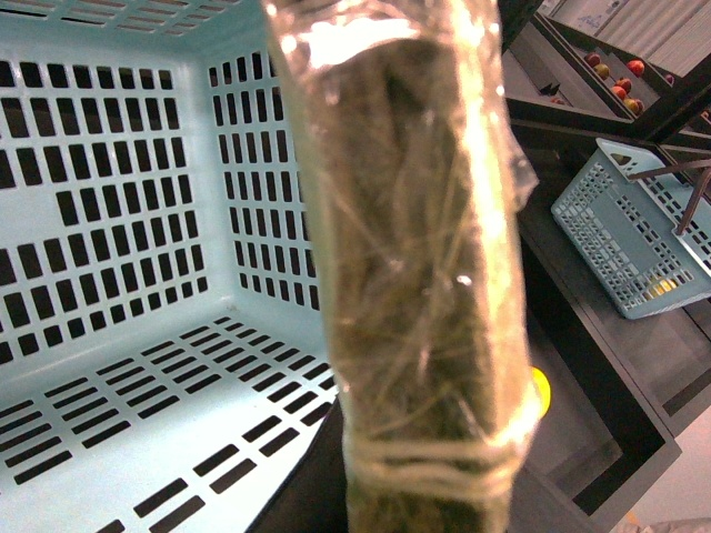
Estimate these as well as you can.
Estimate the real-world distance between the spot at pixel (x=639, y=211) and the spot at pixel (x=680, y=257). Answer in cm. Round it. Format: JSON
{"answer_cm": 12}

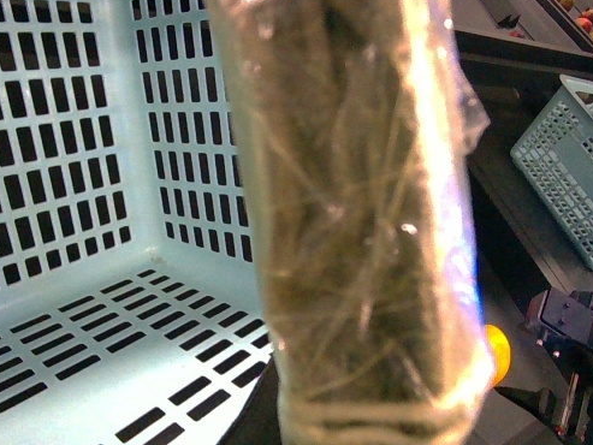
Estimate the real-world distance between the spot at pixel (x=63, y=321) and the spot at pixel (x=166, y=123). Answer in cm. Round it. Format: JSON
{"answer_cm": 15}

